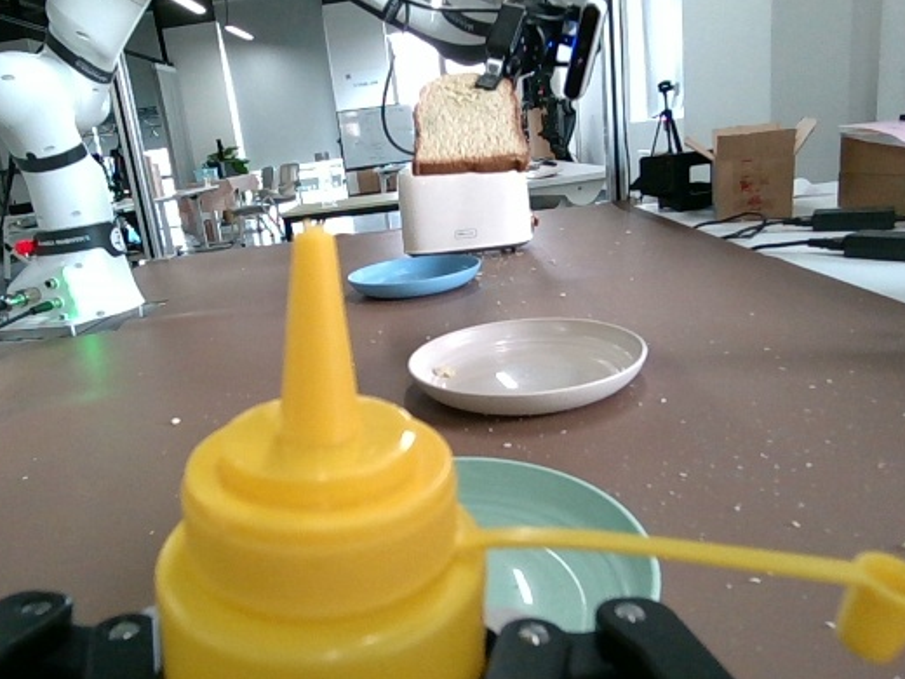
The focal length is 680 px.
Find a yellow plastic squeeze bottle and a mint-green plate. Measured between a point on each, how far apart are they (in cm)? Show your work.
Yellow plastic squeeze bottle: pixel (319, 594), depth ~ 8.4 cm
Mint-green plate: pixel (559, 585), depth ~ 30.5 cm
Offset across the image ~ 11.9 cm
Depth offset = 30.5 - 8.4 = 22.1 cm
Total distance = sqrt(offset across the image**2 + depth offset**2) = sqrt(11.9**2 + 22.1**2) = 25.1 cm
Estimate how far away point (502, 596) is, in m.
0.307
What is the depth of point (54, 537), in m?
0.423
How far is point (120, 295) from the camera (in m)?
1.050
